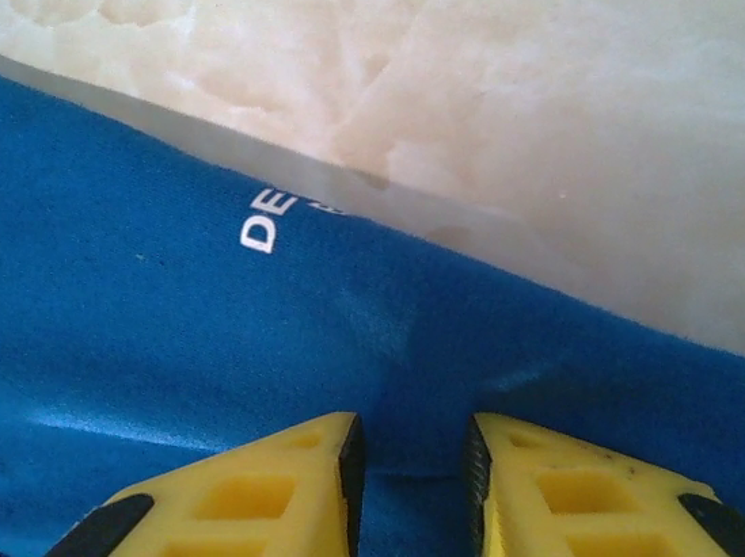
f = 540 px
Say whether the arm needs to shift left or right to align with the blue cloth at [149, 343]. Left.
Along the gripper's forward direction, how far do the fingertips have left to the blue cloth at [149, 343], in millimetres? Approximately 23 mm.
